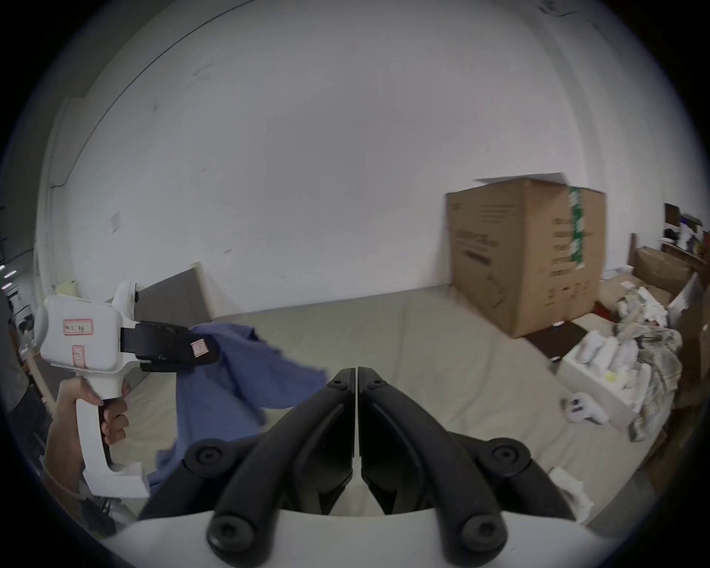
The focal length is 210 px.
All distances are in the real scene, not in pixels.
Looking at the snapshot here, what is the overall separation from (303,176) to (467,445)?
114.4 cm

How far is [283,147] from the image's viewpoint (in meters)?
0.918

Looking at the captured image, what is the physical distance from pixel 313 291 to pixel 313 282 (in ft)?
0.176

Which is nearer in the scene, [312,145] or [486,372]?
[486,372]

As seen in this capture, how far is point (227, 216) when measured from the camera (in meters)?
1.035

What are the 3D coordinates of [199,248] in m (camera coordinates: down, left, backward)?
(-0.228, 0.988, -1.091)

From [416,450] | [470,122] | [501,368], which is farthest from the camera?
[470,122]

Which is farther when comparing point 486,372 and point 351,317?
point 351,317

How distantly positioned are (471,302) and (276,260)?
3.329ft

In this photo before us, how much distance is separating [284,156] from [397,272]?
0.872 meters

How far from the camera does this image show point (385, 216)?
1025 millimetres

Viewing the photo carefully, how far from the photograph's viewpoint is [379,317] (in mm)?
873

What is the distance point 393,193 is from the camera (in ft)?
3.236

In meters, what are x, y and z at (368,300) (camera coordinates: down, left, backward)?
(0.083, -0.071, -1.066)

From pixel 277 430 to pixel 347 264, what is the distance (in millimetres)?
1061

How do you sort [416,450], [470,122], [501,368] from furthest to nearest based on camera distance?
[470,122]
[501,368]
[416,450]

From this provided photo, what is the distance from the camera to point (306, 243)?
1.078 metres

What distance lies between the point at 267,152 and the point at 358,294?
3.071 feet

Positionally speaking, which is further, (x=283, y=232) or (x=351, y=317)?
(x=283, y=232)

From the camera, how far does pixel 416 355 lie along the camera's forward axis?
1.946 ft

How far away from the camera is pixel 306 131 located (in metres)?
0.889

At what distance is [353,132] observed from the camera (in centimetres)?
88.7

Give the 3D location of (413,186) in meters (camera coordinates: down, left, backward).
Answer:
(-0.496, -0.300, -0.969)
